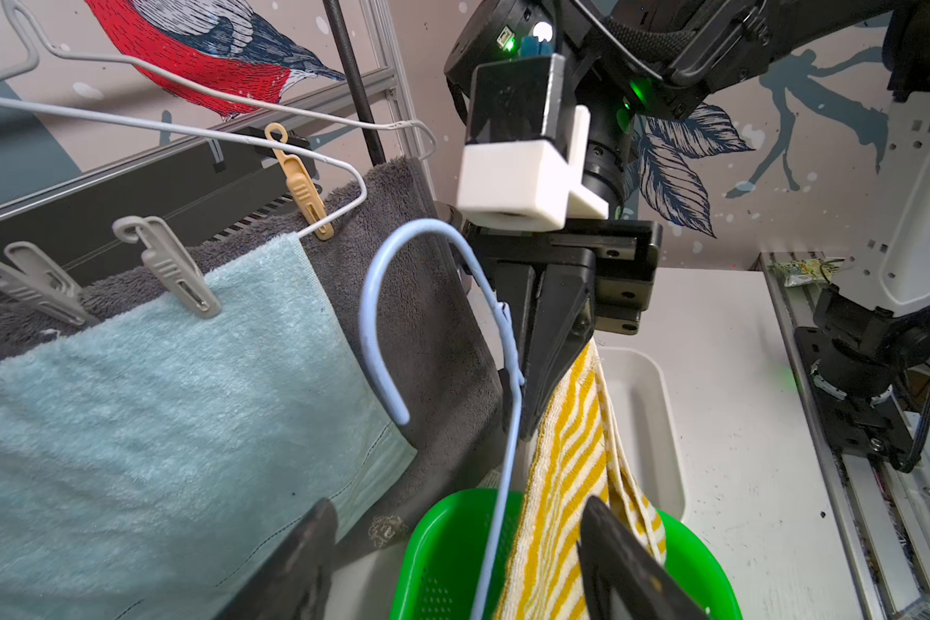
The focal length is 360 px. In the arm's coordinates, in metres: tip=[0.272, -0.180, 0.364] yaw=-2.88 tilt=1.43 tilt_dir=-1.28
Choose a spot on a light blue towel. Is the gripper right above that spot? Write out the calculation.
Light blue towel: at (144, 409)
Spot straight below the gripper: below the image
Error right in the image ≈ -0.200 m
Error up in the image ≈ 0.094 m
Image right, in the arm's axes = (cos(yaw), sin(yaw)) = (cos(-2.88), sin(-2.88)) = (-0.966, -0.259)
Image up, in the arm's axes = (-sin(yaw), cos(yaw)) = (0.259, -0.966)
Move = error right * image right + error up * image up = -0.200 * (-0.966, -0.259) + 0.094 * (0.259, -0.966) = (0.218, -0.039) m
Target = tip + move = (0.272, -0.180) + (0.218, -0.039) = (0.490, -0.219) m
Length of the move = sqrt(0.218^2 + (-0.039)^2) = 0.221 m
Lined up (within 0.02 m)? 0.221 >= 0.02, so no
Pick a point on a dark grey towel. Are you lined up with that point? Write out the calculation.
Dark grey towel: at (429, 306)
Spot straight below the gripper: below the image
Error right in the image ≈ -0.046 m
Error up in the image ≈ 0.220 m
Image right, in the arm's axes = (cos(yaw), sin(yaw)) = (cos(-2.88), sin(-2.88)) = (-0.966, -0.259)
Image up, in the arm's axes = (-sin(yaw), cos(yaw)) = (0.259, -0.966)
Move = error right * image right + error up * image up = -0.046 * (-0.966, -0.259) + 0.220 * (0.259, -0.966) = (0.101, -0.201) m
Target = tip + move = (0.272, -0.180) + (0.101, -0.201) = (0.373, -0.381) m
Length of the move = sqrt(0.101^2 + (-0.201)^2) = 0.225 m
Lined up (within 0.02 m)? 0.225 >= 0.02, so no
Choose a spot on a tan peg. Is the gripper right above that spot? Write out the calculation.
Tan peg: at (303, 187)
Spot straight below the gripper: below the image
Error right in the image ≈ -0.091 m
Error up in the image ≈ 0.186 m
Image right, in the arm's axes = (cos(yaw), sin(yaw)) = (cos(-2.88), sin(-2.88)) = (-0.966, -0.259)
Image up, in the arm's axes = (-sin(yaw), cos(yaw)) = (0.259, -0.966)
Move = error right * image right + error up * image up = -0.091 * (-0.966, -0.259) + 0.186 * (0.259, -0.966) = (0.136, -0.156) m
Target = tip + move = (0.272, -0.180) + (0.136, -0.156) = (0.408, -0.336) m
Length of the move = sqrt(0.136^2 + (-0.156)^2) = 0.207 m
Lined up (within 0.02 m)? 0.207 >= 0.02, so no
